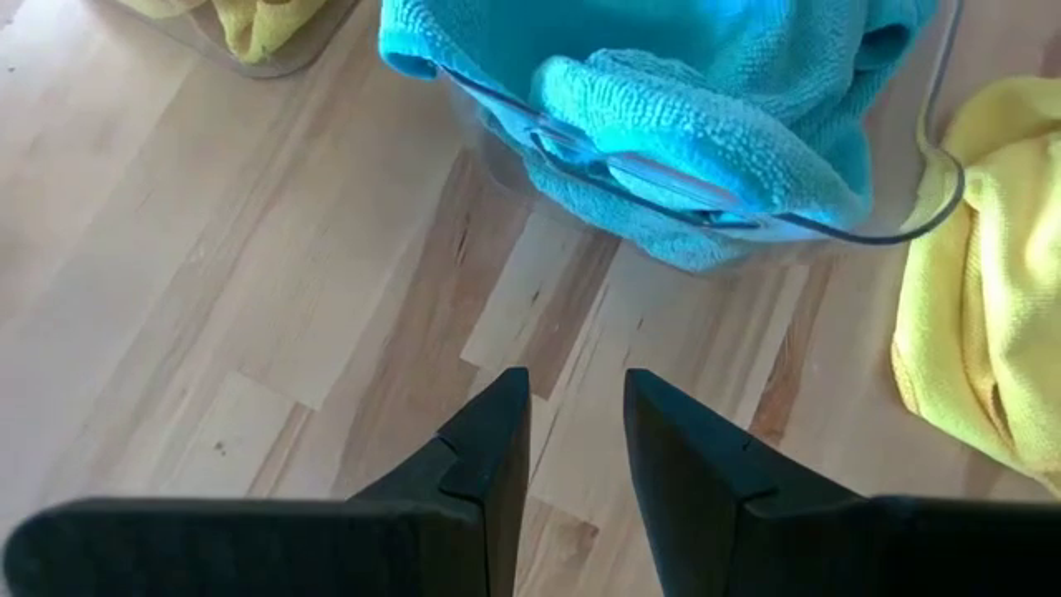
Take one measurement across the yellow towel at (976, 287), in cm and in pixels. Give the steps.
True size ≈ 16.6 cm
Endpoints: (976, 97), (976, 446)
Apparent size = 446 − 97 = 349 px
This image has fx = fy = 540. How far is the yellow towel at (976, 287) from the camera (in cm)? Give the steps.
Distance = focal length × true size / apparent size = 540 × 16.6 / 349 = 25.7 cm
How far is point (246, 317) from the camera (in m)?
0.236
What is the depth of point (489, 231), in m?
0.249
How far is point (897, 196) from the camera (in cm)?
26.3
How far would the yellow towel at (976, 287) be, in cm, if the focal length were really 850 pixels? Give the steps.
Distance = focal length × true size / apparent size = 850 × 16.6 / 349 = 40.4 cm
